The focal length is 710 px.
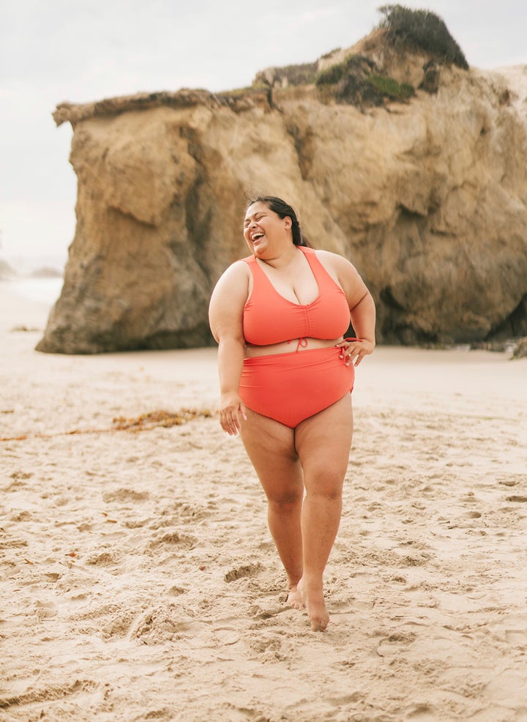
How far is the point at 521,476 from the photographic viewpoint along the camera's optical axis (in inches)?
174

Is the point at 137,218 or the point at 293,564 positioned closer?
the point at 293,564

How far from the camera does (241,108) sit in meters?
11.4

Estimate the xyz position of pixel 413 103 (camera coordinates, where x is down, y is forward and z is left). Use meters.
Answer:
(-4.29, 11.89, -2.51)

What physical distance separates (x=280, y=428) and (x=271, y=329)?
38cm

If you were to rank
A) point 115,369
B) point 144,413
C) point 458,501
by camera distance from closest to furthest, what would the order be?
point 458,501 → point 144,413 → point 115,369

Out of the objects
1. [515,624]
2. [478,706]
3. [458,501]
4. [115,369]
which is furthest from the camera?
[115,369]

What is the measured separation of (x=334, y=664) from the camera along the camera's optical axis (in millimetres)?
2420

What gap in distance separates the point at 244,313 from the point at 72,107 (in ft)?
32.4

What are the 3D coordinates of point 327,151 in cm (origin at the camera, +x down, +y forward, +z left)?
(-337, 1150, -103)

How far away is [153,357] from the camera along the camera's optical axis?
10906 mm

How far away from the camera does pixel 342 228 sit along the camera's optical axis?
11.6 meters

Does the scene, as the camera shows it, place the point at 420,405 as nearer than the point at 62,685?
No

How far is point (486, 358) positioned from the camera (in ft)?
34.0

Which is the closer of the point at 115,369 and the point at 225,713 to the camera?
the point at 225,713

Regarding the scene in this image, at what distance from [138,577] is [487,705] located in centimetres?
162

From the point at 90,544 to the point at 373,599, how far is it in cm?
148

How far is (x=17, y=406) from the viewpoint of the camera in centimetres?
720

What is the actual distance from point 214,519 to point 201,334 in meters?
8.04

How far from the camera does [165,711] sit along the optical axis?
2180 mm

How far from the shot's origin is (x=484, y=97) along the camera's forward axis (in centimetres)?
1230

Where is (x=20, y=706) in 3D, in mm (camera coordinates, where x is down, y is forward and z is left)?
(1076, 2223, 756)

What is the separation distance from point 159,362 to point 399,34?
7.06 m
